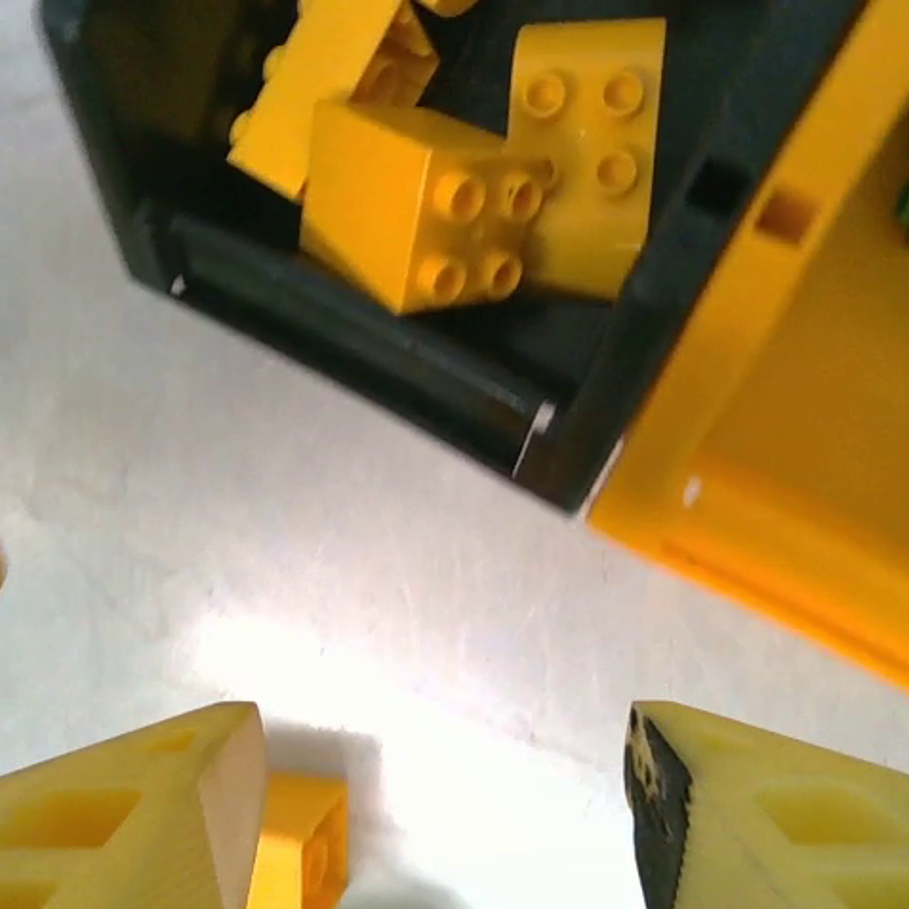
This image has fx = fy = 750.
**To approach the yellow bin at 810,471, should a gripper at the image's centre head left or right in the picture?**
right

**Should a rope on the yellow bin at 810,471 be pulled rightwards to centre it in the frame?**
no

